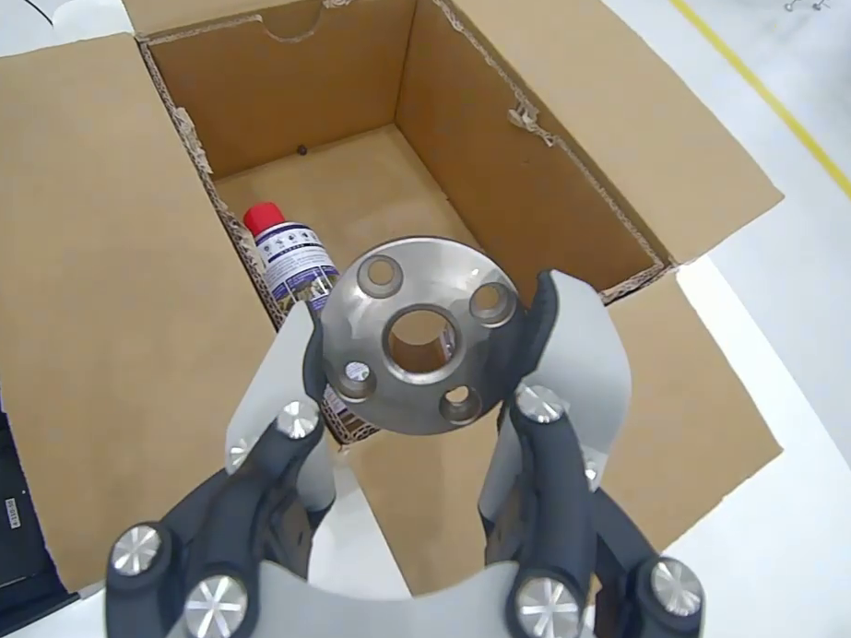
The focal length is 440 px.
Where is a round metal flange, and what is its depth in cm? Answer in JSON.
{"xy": [439, 380], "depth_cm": 11.7}
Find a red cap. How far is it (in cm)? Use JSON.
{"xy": [266, 221], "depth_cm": 36.5}
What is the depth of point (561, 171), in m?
0.319
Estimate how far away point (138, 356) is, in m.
0.200
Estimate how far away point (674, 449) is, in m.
0.237
